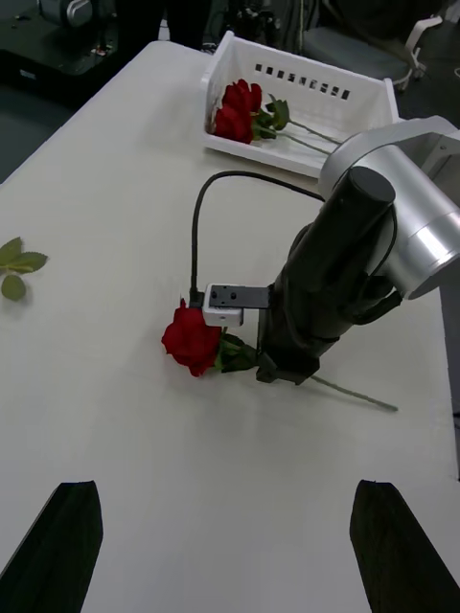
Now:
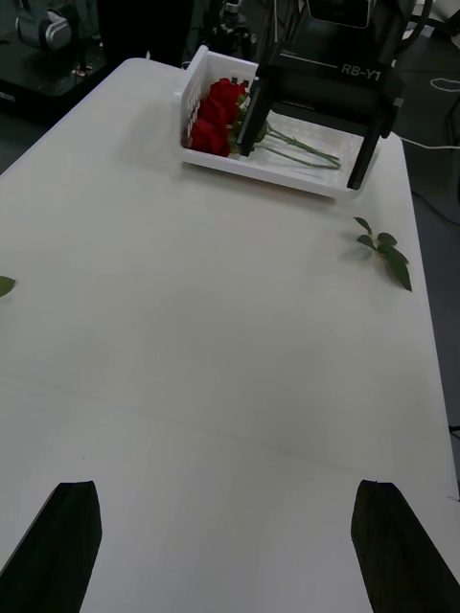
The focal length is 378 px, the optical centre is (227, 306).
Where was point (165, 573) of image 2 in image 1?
[185, 529]
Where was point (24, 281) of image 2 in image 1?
[54, 255]
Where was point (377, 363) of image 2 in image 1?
[388, 350]
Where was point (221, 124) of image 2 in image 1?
[245, 110]
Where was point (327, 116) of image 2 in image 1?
moved
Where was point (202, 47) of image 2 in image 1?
[228, 32]
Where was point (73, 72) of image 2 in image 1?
[93, 51]
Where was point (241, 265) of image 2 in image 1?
[260, 251]
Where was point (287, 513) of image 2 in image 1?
[297, 483]
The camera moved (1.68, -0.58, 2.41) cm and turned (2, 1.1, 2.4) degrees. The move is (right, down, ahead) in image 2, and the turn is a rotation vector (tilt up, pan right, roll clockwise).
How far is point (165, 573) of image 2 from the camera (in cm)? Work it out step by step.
Match in image 1: (185, 529)
Lens distortion: small
Without the rotation = (185, 529) rotated by (-2, -1.1, -2.4) degrees = (187, 549)
Parallax in y = 549 - 573 = -24 px
Pixels from centre = 549 - 306 = 243 px
Depth = (focal length * move down - pixels from centre * move ahead) / parallax = (378 * (-0.58) - 243 * 2.41) / (-24) = (-219.24 - 585.63) / (-24) = -804.87 / (-24) = 33.5 cm
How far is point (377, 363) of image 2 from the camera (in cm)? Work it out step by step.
Match in image 1: (388, 350)
Lens distortion: small
Without the rotation = (388, 350) rotated by (-2, -1.1, -2.4) degrees = (382, 356)
Parallax in y = 356 - 363 = -7 px, too small to triangulate
Estimated depth ≈ 51.3 cm
